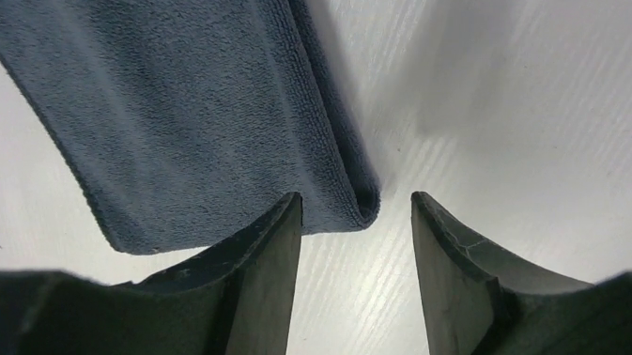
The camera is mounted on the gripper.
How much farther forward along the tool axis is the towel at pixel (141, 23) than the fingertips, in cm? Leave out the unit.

5.8

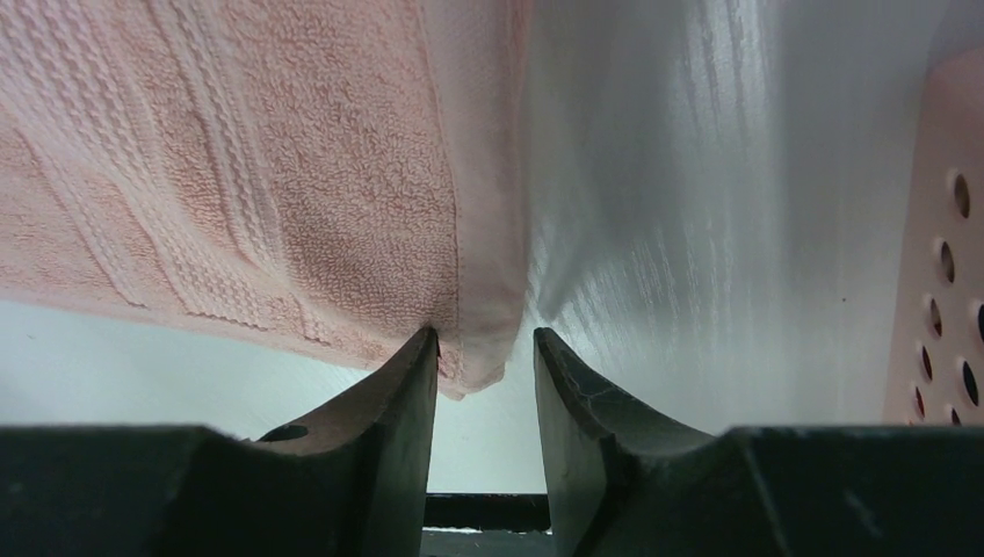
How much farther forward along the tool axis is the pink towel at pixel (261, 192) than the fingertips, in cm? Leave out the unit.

1.8

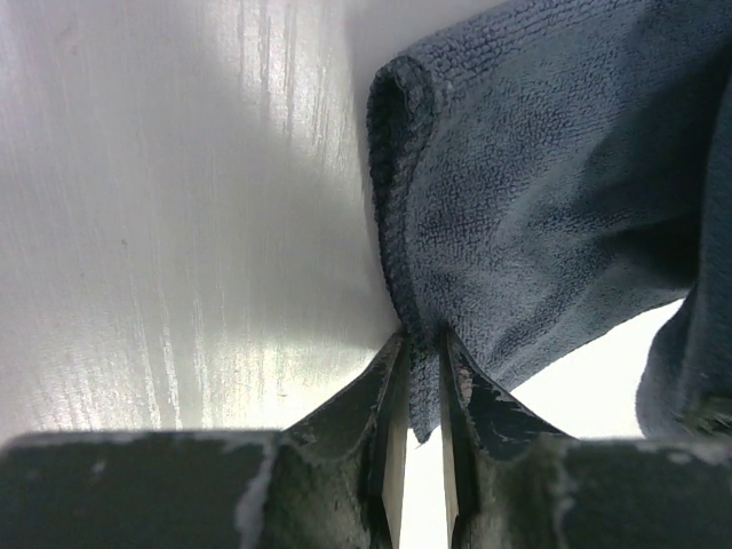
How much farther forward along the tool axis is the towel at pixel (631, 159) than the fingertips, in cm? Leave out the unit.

4.4

